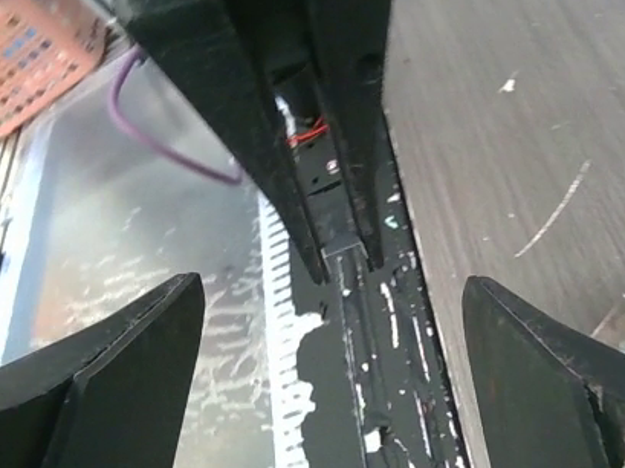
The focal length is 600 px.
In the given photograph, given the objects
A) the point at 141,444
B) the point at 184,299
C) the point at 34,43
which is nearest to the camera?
the point at 141,444

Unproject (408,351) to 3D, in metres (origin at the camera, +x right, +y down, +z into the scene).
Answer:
(0.063, 0.076, 0.393)

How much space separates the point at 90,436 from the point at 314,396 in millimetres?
340

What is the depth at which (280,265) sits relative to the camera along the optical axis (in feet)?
1.596

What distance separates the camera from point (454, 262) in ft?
1.324

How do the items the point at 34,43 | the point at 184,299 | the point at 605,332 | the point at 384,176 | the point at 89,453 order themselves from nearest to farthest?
the point at 89,453
the point at 184,299
the point at 605,332
the point at 384,176
the point at 34,43

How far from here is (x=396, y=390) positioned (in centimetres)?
38.5

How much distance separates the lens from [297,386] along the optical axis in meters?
0.425

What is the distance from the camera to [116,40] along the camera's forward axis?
86.3 cm

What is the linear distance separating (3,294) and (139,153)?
226 mm

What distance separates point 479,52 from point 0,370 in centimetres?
45.9

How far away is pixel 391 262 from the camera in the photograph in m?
0.431

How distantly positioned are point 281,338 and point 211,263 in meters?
0.115

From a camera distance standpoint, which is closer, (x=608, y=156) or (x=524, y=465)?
(x=524, y=465)

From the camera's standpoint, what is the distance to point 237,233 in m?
0.531

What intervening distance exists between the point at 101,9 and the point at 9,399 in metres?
0.862

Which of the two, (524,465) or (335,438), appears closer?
(524,465)

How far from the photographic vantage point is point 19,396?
0.244ft

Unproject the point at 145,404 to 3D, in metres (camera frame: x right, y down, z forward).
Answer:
(-0.030, 0.030, 0.109)

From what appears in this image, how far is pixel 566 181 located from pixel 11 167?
752 millimetres

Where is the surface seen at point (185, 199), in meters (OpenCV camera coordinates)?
(-0.124, -0.034, 0.595)

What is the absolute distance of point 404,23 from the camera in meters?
0.542
